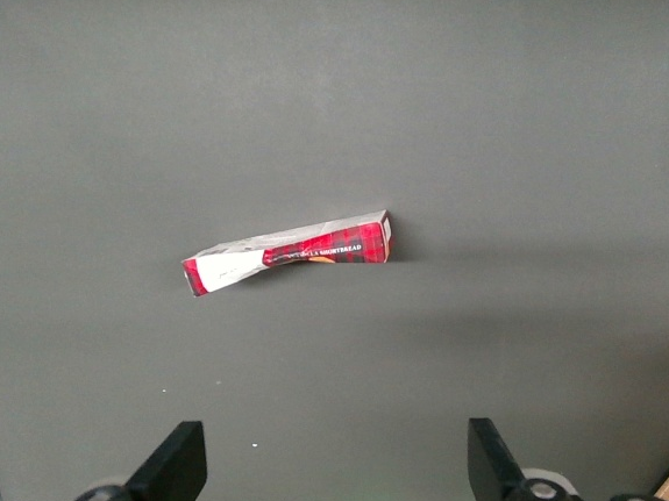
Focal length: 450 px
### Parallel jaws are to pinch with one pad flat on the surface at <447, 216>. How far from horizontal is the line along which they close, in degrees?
90

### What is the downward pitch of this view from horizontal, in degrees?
74

